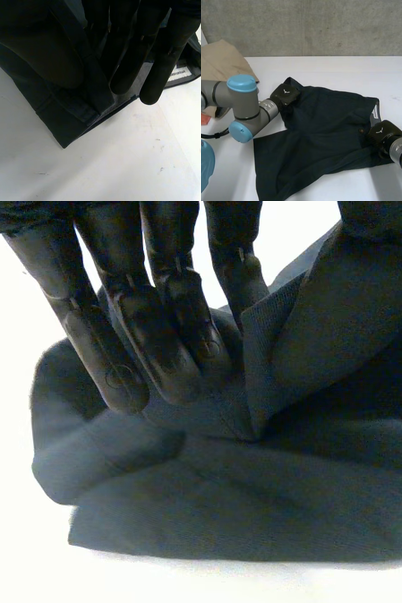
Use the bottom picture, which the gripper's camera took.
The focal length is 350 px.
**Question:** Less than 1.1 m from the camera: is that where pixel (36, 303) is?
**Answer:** Yes.

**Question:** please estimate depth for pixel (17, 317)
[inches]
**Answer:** 19.9 in.

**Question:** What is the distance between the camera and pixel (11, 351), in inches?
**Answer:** 19.8 in.

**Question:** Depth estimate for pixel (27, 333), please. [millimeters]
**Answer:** 515 mm.

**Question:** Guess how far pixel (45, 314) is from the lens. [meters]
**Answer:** 0.530 m.

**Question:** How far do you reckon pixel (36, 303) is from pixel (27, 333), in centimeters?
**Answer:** 4.7 cm.

